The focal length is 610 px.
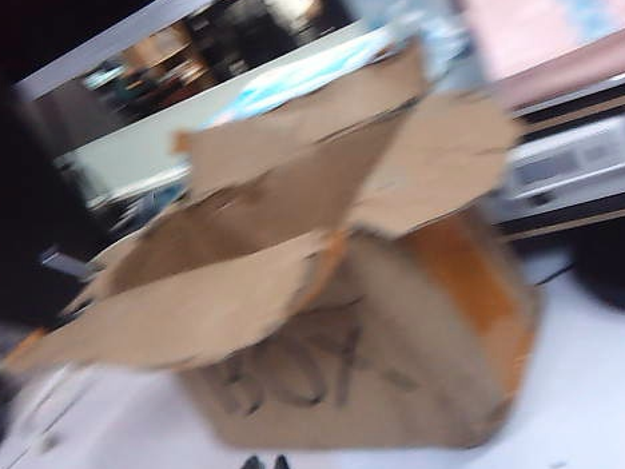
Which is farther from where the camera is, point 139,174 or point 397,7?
point 139,174

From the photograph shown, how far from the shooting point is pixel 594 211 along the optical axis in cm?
35.4

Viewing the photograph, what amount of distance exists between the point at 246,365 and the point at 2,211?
0.346m

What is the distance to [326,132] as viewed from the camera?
356 millimetres

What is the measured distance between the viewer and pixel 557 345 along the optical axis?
0.338 metres

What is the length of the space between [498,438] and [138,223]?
0.531m

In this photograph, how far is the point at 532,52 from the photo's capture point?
304 millimetres

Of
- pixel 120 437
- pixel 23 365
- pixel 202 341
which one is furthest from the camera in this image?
pixel 120 437

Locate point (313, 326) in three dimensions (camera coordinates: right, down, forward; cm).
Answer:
(0.0, 4.5, 29.8)

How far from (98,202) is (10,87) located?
0.274 metres

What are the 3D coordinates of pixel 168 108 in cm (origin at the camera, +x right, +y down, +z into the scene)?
(-16.7, -14.6, 71.0)

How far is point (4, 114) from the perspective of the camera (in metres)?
0.535

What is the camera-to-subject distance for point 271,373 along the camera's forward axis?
335mm

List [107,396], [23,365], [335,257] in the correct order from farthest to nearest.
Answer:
[107,396] > [23,365] > [335,257]

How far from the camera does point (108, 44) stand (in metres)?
0.476

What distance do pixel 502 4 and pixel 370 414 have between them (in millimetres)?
228

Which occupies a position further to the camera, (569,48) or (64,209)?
(64,209)

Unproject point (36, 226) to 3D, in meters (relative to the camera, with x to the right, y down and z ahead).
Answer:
(-0.257, -0.008, 0.575)

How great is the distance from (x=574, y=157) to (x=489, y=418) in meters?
0.154

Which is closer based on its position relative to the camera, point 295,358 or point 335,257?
point 335,257

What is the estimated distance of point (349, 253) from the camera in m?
0.249

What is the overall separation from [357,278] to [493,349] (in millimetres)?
94

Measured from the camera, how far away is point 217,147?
42.1 centimetres
